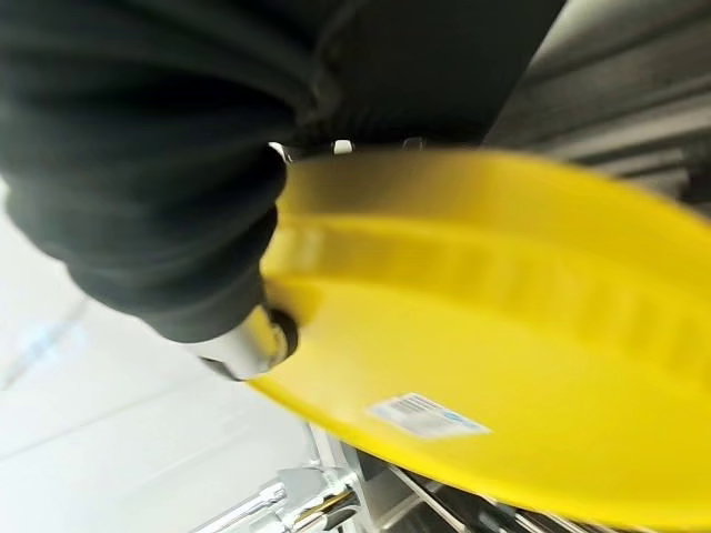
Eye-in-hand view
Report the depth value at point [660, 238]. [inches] 2.4 in
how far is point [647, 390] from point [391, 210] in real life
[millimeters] 69 mm
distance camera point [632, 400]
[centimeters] 8.4 cm
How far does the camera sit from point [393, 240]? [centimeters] 7.5 cm
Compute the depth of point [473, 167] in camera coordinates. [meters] 0.073 m
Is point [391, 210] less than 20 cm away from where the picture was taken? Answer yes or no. yes
